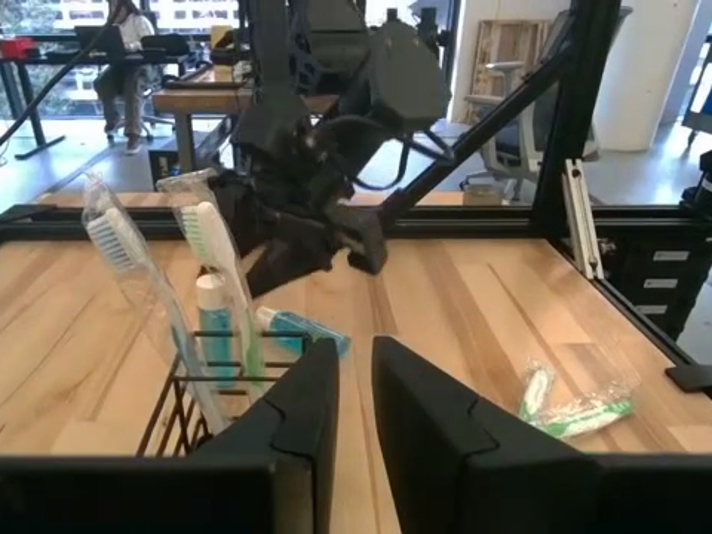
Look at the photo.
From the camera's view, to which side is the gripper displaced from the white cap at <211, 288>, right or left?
Right

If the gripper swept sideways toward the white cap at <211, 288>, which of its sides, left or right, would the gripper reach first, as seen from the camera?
Right

